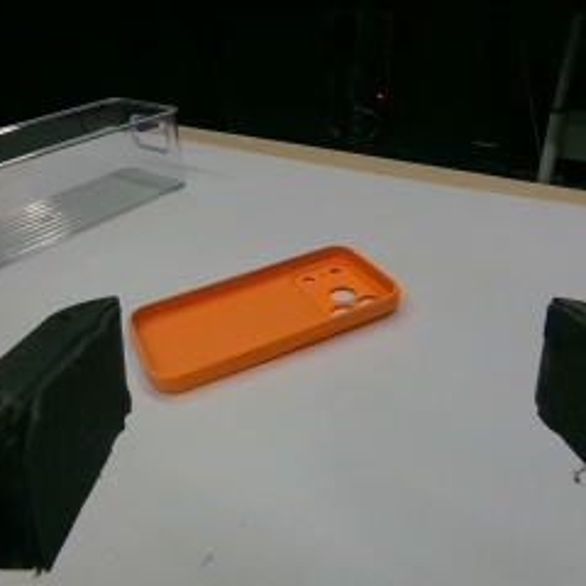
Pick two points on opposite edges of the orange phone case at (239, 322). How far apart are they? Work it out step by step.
True size ≈ 15.5 cm
Opposite edges: (139, 356), (387, 274)
Apparent size = √((387 − 139)² + (356 − 274)²) = 261 px
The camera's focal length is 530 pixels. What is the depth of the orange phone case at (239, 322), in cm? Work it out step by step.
Distance = focal length × true size ÷ apparent size = 530 × 15.5 ÷ 261 = 31.5 cm
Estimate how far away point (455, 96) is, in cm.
184.7
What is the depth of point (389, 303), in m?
0.309
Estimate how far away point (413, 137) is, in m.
2.026
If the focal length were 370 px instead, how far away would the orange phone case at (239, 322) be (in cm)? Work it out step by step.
Distance = focal length × true size ÷ apparent size = 370 × 15.5 ÷ 261 = 22.0 cm
